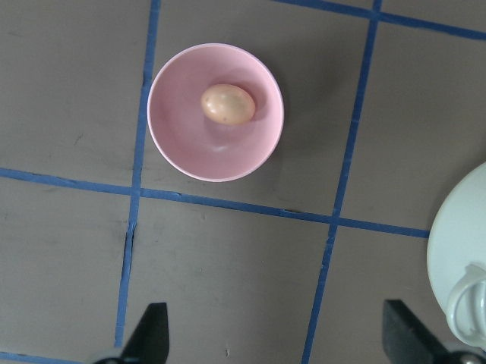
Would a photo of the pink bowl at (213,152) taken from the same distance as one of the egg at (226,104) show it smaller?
no

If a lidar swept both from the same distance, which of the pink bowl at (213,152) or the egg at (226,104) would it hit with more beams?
the pink bowl

